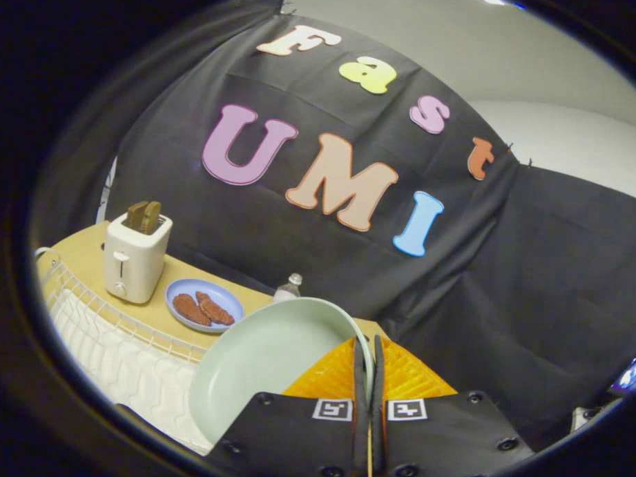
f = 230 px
Find a blue plate. Give the pixel, then the depth in centimetres.
(214, 293), 59.1 cm
How much distance separates the camera from the spot at pixel (532, 174)? Use centimetres. Leave out the unit.
91.1
